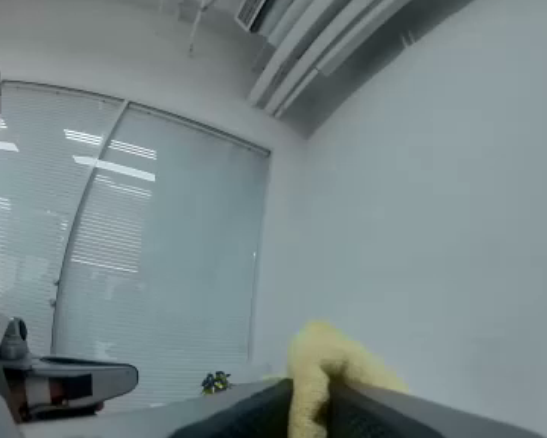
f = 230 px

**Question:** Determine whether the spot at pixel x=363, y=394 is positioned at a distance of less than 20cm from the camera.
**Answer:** yes

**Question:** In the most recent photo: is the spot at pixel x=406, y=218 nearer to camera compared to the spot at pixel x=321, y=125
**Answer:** yes

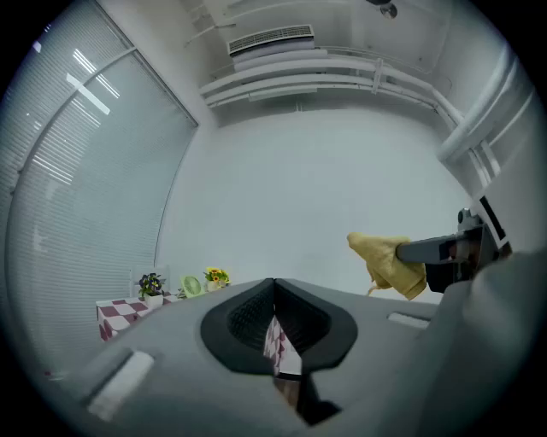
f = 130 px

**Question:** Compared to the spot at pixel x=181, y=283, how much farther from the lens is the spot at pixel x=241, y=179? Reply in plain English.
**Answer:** The camera's distance to the spot at pixel x=241, y=179 is greater than its distance to the spot at pixel x=181, y=283 by 58.9cm.

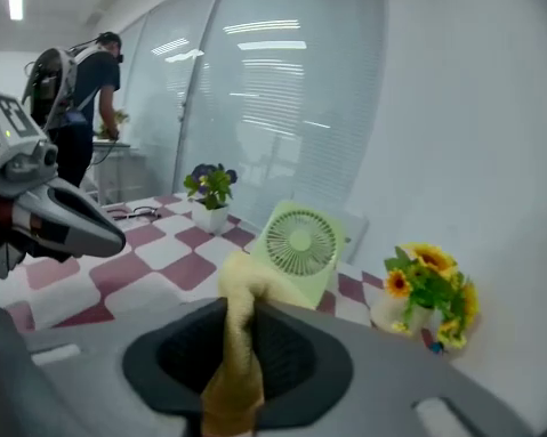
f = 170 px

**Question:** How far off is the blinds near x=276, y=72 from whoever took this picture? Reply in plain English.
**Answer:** The scene depth at the blinds near x=276, y=72 is 69.0cm.

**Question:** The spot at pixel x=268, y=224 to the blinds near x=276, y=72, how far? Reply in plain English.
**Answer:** Measured in 3D, the distance from the spot at pixel x=268, y=224 to the blinds near x=276, y=72 is 81.7cm.

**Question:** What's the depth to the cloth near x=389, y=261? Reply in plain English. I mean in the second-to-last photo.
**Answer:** The scene depth at the cloth near x=389, y=261 is 15.0cm.

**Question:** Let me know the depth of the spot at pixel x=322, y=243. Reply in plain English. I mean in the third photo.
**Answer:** The image puts the spot at pixel x=322, y=243 at a depth of 27.5cm.

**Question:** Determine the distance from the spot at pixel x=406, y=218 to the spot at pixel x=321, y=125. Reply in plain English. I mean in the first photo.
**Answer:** The distance of the spot at pixel x=406, y=218 from the spot at pixel x=321, y=125 is about 116.5cm.

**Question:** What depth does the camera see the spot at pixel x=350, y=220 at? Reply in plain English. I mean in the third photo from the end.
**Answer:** The spot at pixel x=350, y=220 sits 114.3cm from the camera.

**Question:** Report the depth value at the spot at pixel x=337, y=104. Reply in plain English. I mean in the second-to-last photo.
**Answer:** The camera sees the spot at pixel x=337, y=104 at a depth of 116.5cm.

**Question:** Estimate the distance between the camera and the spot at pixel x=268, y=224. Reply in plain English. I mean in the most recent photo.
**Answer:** As far as I can tell, the spot at pixel x=268, y=224 is 29.9cm from the camera.

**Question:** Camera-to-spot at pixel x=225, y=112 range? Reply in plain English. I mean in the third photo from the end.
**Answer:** Looking through the camera, the spot at pixel x=225, y=112 is about 166.2cm away.

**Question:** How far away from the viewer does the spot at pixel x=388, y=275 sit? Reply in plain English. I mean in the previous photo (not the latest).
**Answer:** The spot at pixel x=388, y=275 appears at a camera distance of 14.7cm.

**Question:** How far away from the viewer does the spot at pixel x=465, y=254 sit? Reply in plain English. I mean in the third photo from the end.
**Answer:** The camera is separated from the spot at pixel x=465, y=254 by 57.9cm.

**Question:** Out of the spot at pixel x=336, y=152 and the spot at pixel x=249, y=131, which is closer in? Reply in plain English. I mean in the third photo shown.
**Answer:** Between the spot at pixel x=336, y=152 and the spot at pixel x=249, y=131, the one more in the foreground is the spot at pixel x=336, y=152.

